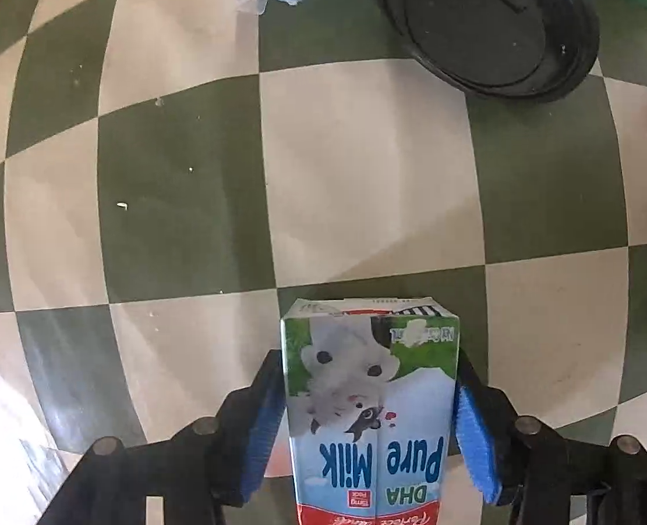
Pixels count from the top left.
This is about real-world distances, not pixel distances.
A straight line from the spot at (306,450) to the spot at (203,330) would be 7.7 cm long.
A straight line from the spot at (306,386) to the spot at (163,434) would be 11.5 cm long.
A straight line from the spot at (328,381) to the spot at (333,288) would be 5.6 cm long.
From the lens, the spot at (306,450) is about 9.6 cm away.
Seen from the camera, the spot at (328,381) lies at a depth of 9.5 cm.
From the look of it, the spot at (306,386) is 9.6 cm from the camera.
